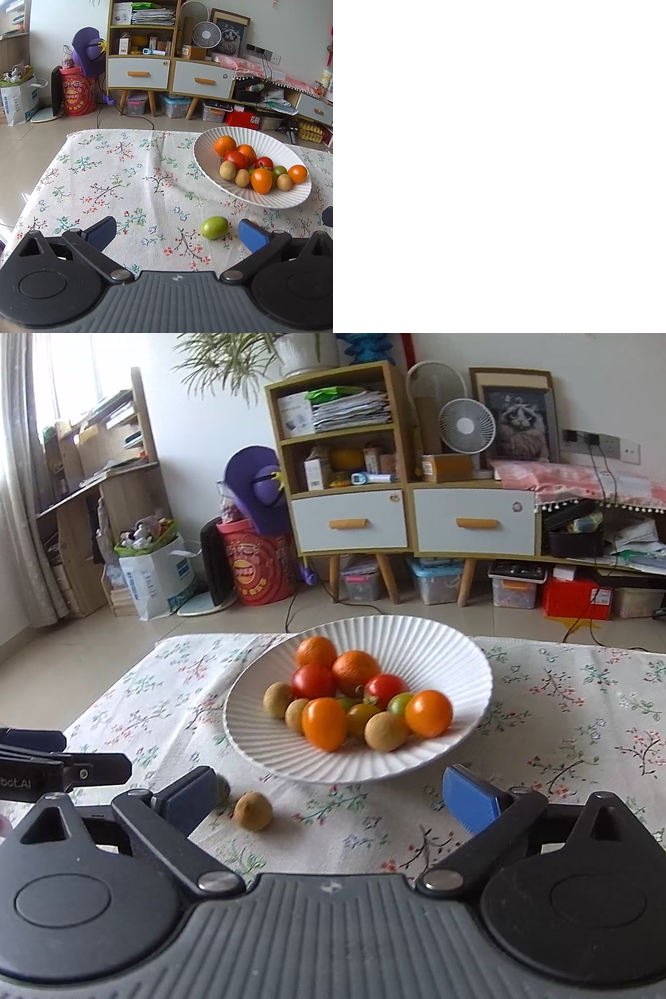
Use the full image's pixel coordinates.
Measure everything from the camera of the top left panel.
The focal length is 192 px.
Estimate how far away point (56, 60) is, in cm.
103.1
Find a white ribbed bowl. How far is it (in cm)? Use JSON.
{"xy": [272, 199], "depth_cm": 24.4}
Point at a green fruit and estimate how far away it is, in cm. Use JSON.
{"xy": [213, 227], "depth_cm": 21.5}
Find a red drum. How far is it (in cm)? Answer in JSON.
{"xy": [77, 95], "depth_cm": 104.4}
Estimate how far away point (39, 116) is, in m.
1.08
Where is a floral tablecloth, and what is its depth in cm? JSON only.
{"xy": [111, 179], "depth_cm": 28.2}
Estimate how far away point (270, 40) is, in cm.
105.6
